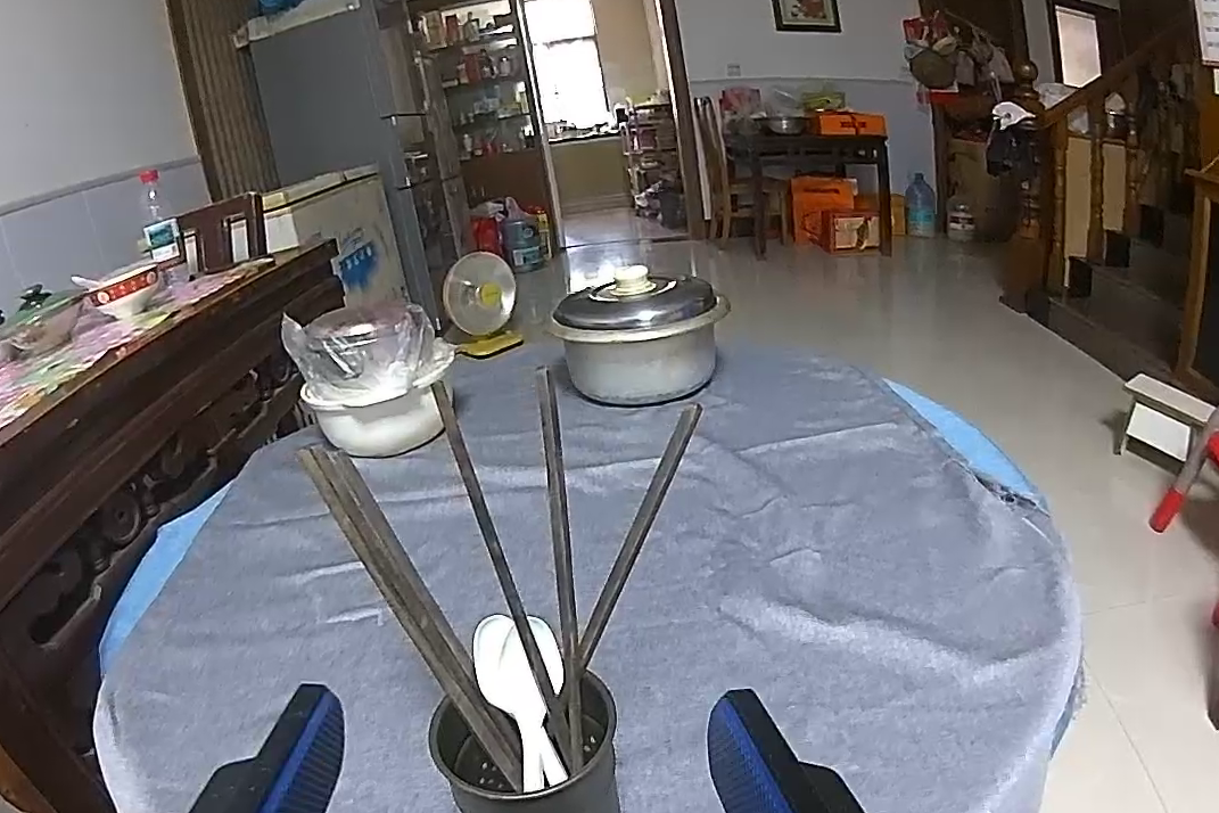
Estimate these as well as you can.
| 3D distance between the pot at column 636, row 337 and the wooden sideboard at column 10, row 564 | 65 centimetres |
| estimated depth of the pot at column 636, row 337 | 72 centimetres |
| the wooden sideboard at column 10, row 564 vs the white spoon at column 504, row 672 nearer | the white spoon |
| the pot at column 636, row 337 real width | 19 centimetres |
